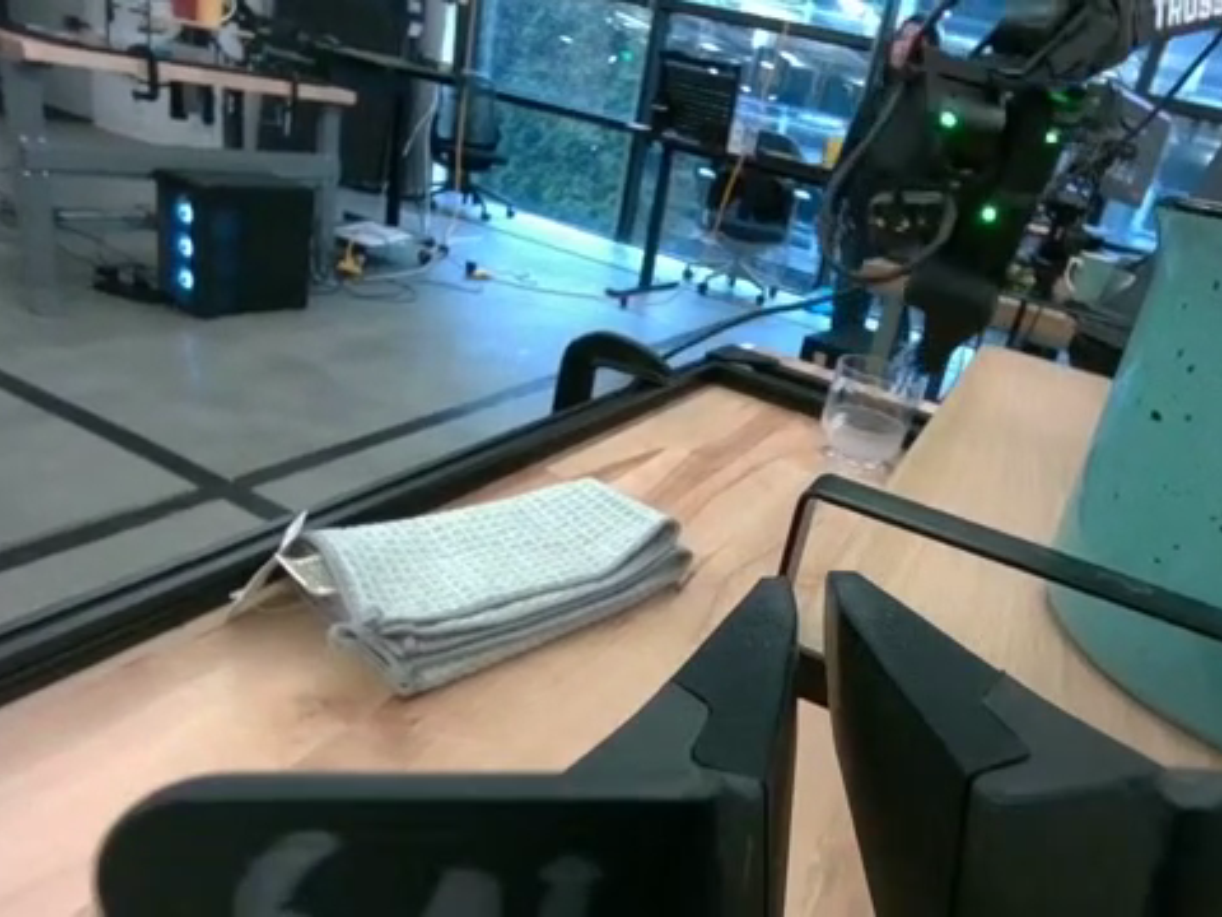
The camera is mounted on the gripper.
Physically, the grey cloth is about 177 millimetres in length.
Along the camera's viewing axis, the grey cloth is 378 millimetres out.
